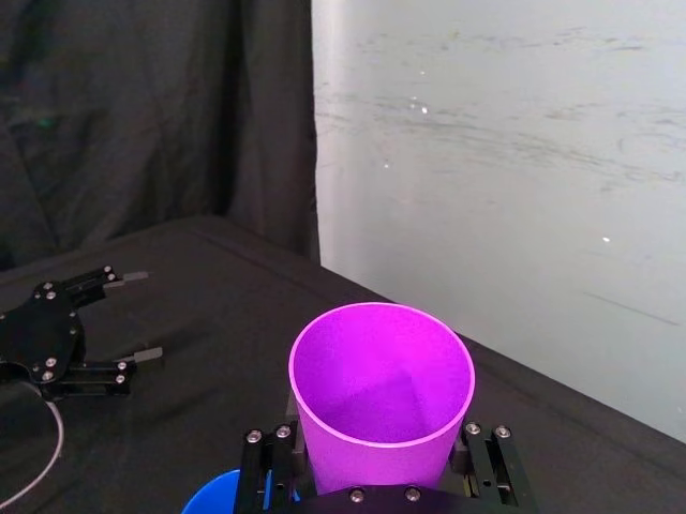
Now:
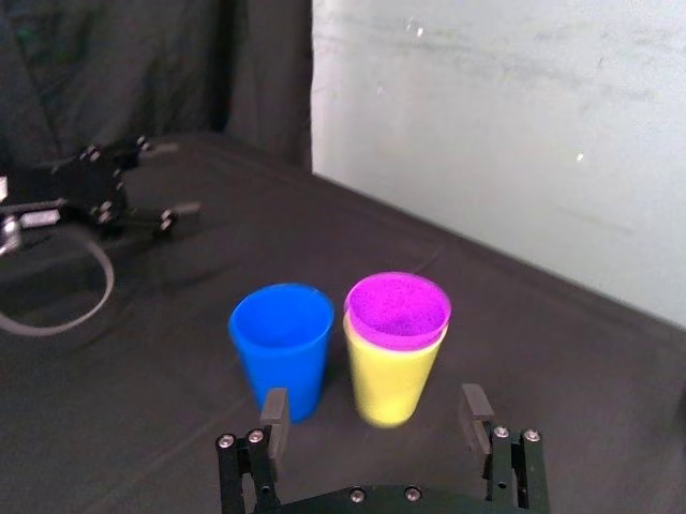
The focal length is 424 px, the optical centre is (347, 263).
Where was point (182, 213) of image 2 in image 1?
[142, 361]
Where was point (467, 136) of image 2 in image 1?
[480, 215]
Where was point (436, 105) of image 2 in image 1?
[445, 183]
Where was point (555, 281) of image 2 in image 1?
[590, 408]
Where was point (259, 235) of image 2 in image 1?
[250, 347]
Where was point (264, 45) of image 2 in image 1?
[267, 128]
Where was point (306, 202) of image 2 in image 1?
[303, 303]
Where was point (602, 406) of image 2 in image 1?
out of view
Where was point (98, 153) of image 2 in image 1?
[53, 293]
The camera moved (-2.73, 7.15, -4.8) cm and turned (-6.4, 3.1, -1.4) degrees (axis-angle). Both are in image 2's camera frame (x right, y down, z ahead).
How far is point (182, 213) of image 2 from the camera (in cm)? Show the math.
In image 1: (142, 361)
Lens distortion: small
Without the rotation = (142, 361) rotated by (6.4, -3.1, 1.4) degrees = (115, 309)
Disparity in y = 309 - 213 = 96 px
Pixels from centre = 309 - 263 = 46 px
Depth = (focal length * move down - pixels from centre * move ahead) / disparity = (424 * 7.15 - 46 * (-4.8)) / 96 = (3031.6 - (-220.8)) / 96 = 3252.4 / 96 = 33.9 cm
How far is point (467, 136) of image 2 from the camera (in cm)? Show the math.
In image 1: (480, 215)
Lens distortion: small
Without the rotation = (480, 215) rotated by (6.4, -3.1, 1.4) degrees = (459, 170)
Disparity in y = 170 - 136 = 34 px
Pixels from centre = 170 - 263 = -93 px
Depth = (focal length * move down - pixels from centre * move ahead) / disparity = (424 * 7.15 - (-93) * (-4.8)) / 34 = (3031.6 - 446.4) / 34 = 2585.2 / 34 = 76.0 cm
